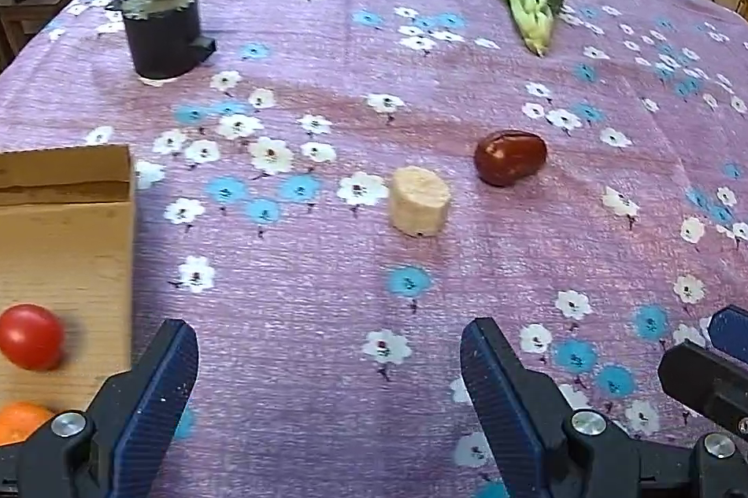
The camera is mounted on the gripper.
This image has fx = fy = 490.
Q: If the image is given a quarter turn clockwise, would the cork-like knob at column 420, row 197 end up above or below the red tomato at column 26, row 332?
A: below
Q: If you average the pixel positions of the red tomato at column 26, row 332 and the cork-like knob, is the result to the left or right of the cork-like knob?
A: left
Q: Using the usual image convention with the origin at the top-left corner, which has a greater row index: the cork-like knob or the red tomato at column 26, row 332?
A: the red tomato
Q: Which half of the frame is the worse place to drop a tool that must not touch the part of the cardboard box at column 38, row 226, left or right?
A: left
